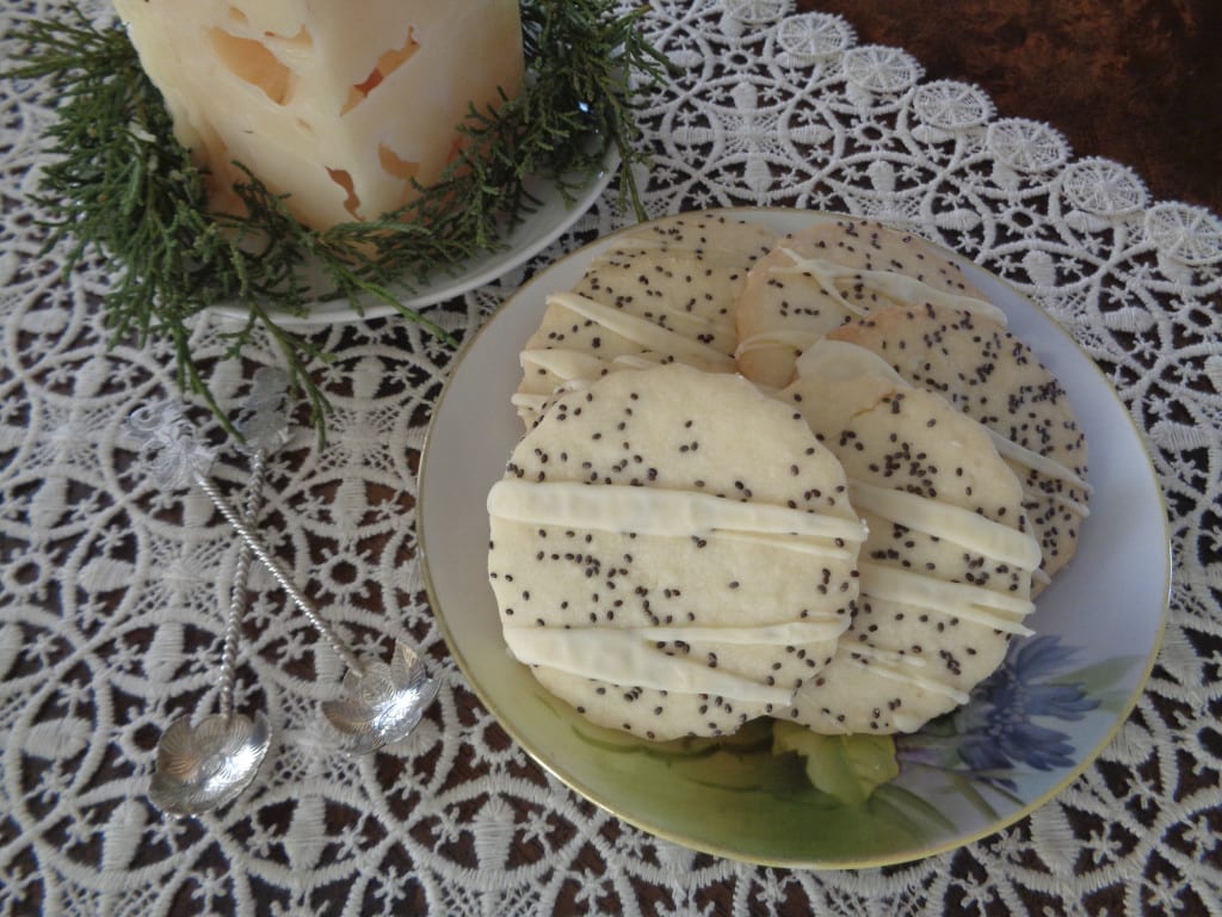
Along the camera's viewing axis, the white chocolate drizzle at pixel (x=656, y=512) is 26.9 centimetres out.
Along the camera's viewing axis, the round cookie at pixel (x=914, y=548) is 27.8 centimetres out.
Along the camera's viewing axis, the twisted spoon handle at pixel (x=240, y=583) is 31.6 centimetres out.
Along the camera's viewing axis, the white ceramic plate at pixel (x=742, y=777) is 27.1 centimetres out.
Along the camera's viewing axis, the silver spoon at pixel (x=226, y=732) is 29.4 centimetres out.
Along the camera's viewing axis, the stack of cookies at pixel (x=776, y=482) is 26.6 centimetres out.
